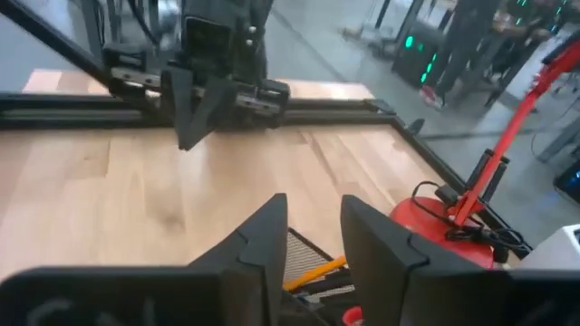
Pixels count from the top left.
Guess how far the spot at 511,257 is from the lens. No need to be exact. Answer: Depth: 44cm.
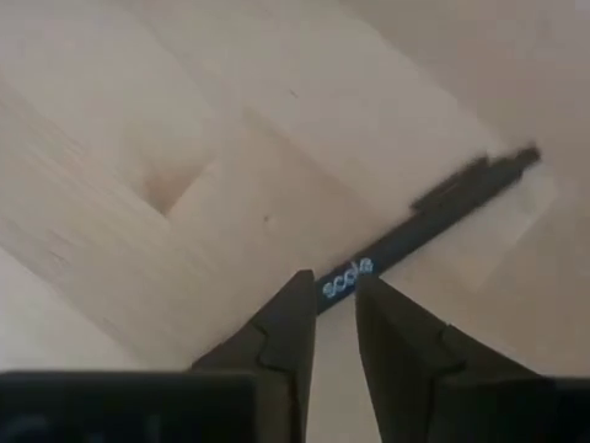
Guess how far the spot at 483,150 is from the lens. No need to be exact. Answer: Depth: 13cm.
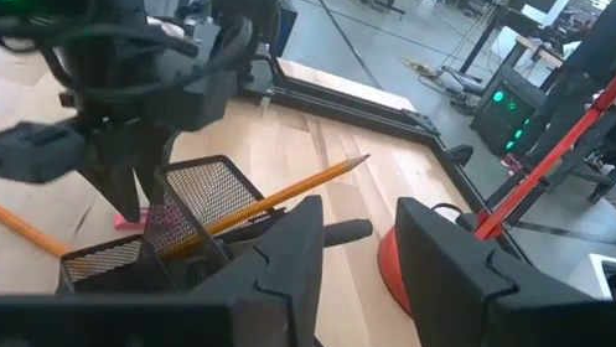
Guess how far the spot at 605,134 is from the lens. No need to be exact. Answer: Depth: 295cm.
